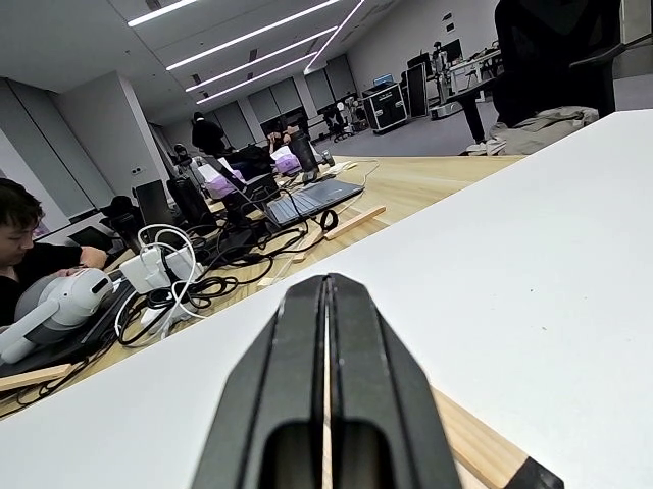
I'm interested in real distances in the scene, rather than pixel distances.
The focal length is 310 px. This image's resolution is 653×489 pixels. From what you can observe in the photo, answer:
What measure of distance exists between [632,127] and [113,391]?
0.839 meters

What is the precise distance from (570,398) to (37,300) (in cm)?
76.8

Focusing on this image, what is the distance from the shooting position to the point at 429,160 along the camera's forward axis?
786 mm

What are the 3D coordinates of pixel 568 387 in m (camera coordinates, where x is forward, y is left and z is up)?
(0.190, -0.149, -0.077)

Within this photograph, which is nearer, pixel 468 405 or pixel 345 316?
pixel 345 316

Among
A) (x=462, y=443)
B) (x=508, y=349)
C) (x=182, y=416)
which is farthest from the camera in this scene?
(x=182, y=416)

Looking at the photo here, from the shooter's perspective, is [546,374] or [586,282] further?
[586,282]

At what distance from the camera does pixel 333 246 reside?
0.547 meters

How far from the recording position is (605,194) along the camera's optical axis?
35.4 centimetres

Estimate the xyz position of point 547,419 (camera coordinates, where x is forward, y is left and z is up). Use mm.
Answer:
(180, -128, -91)

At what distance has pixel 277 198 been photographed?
1.163 meters

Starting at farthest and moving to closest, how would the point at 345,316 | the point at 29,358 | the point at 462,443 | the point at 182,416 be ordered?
the point at 29,358 > the point at 182,416 > the point at 462,443 > the point at 345,316

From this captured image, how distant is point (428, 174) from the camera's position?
690mm

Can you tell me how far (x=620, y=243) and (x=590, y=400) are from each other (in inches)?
6.96

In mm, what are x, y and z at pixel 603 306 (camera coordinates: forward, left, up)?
(229, -206, -32)

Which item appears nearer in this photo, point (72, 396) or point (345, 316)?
point (345, 316)

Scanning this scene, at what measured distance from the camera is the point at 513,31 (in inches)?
54.36

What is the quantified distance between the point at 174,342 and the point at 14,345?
37.1cm

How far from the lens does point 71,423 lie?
36.0cm

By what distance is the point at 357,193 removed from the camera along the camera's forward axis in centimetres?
77.6

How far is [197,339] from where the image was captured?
0.418 m

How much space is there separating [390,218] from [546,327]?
35.1 cm

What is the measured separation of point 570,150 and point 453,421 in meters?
0.515
